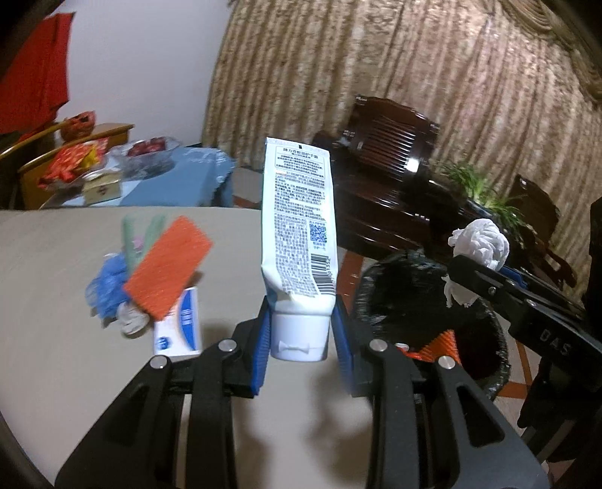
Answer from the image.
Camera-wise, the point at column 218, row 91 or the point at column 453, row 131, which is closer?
Of the point at column 218, row 91 and the point at column 453, row 131, the one in front from the camera's view is the point at column 453, row 131.

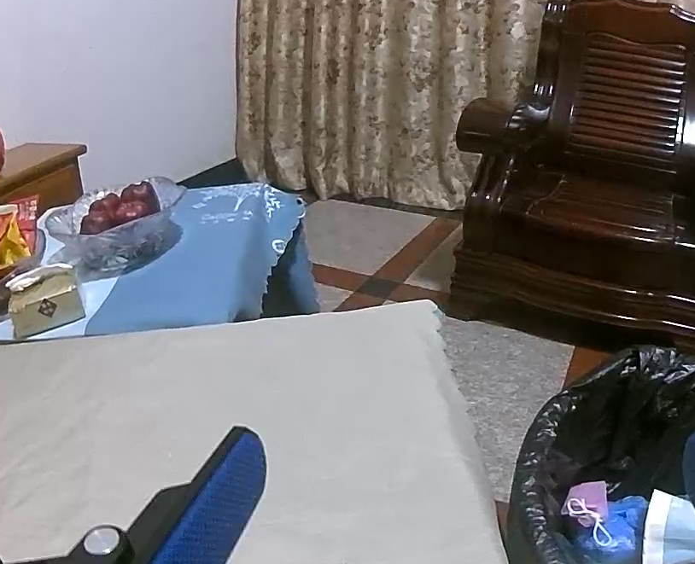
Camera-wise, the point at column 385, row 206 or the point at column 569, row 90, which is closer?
Of the point at column 385, row 206 and the point at column 569, row 90, the one in front from the camera's view is the point at column 569, row 90.

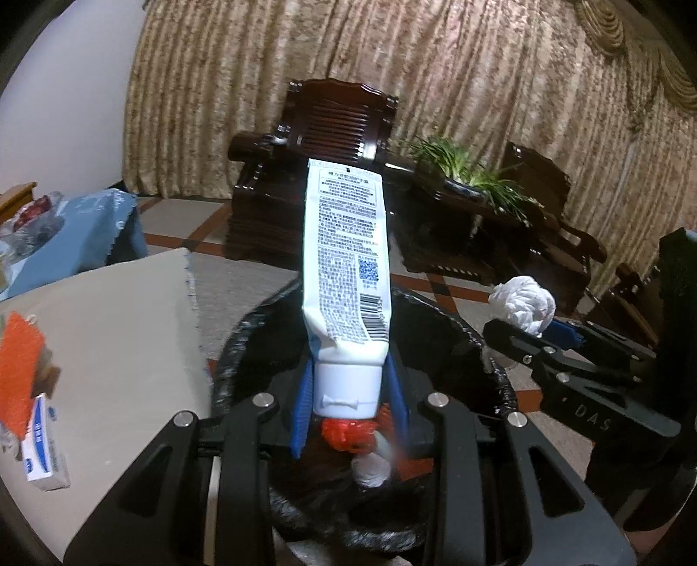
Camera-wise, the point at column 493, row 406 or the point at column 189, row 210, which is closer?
Of the point at column 493, row 406 and the point at column 189, row 210, the one in front from the camera's view is the point at column 493, row 406.

